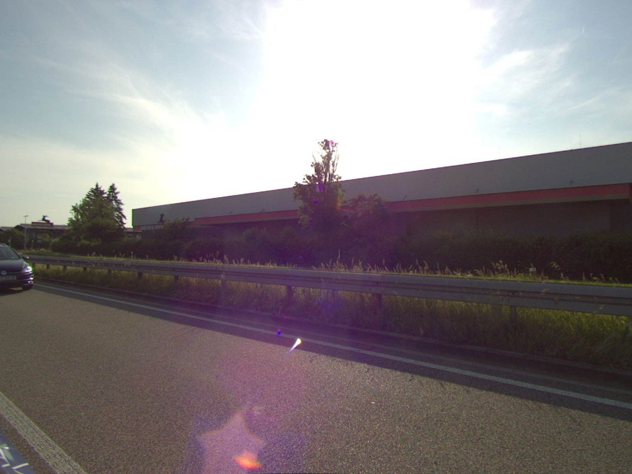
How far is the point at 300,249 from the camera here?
37.2 meters

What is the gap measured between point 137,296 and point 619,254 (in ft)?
81.0

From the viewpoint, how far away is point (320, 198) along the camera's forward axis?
3651cm

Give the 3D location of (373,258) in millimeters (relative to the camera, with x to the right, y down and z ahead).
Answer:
(4576, 1698, 32024)

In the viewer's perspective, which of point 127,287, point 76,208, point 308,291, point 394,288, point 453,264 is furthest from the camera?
point 76,208

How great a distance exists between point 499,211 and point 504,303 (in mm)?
33781

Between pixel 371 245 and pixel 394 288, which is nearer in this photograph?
pixel 394 288

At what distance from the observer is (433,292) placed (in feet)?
18.8

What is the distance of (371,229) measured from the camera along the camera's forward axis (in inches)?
1308

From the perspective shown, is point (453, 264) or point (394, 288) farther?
point (453, 264)

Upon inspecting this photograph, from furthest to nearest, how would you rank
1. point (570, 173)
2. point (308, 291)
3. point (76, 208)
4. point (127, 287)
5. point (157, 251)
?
point (76, 208)
point (157, 251)
point (570, 173)
point (127, 287)
point (308, 291)

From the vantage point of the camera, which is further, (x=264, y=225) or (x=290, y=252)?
(x=264, y=225)

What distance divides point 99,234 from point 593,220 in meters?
68.5

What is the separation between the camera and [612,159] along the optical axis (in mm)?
30657

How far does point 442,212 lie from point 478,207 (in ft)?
14.8

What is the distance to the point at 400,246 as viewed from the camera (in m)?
31.5

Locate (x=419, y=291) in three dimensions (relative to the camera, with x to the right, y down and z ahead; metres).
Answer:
(1.53, 0.79, 5.91)

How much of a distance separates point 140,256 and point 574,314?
60073 millimetres

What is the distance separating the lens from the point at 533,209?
34.0m

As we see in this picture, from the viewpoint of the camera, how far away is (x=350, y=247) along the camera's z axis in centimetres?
3343

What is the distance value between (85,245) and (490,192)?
6944 cm

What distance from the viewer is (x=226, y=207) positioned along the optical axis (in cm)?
6003

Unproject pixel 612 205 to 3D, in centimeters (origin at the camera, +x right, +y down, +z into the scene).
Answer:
(2240, -233, 3072)
